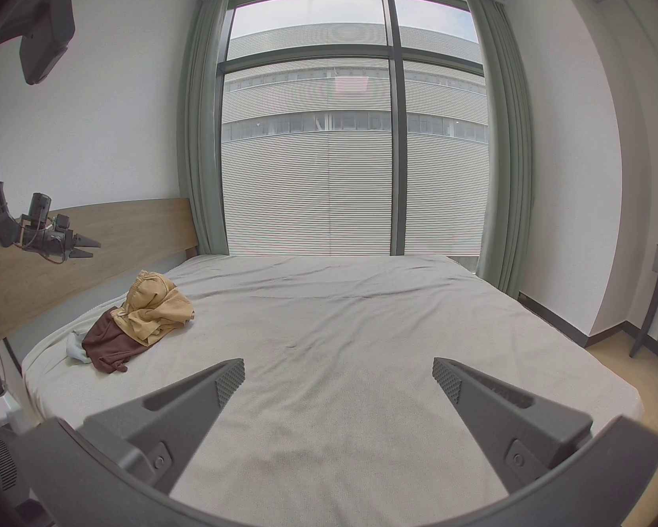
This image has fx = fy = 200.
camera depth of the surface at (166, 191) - 1.27 metres
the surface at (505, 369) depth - 0.36 metres
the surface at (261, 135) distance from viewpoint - 1.42 metres
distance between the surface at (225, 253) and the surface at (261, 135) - 0.99 metres
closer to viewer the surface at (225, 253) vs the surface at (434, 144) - The surface at (434, 144)
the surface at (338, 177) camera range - 1.48 metres
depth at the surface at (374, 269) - 1.16 metres
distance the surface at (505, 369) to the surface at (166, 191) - 2.07 metres
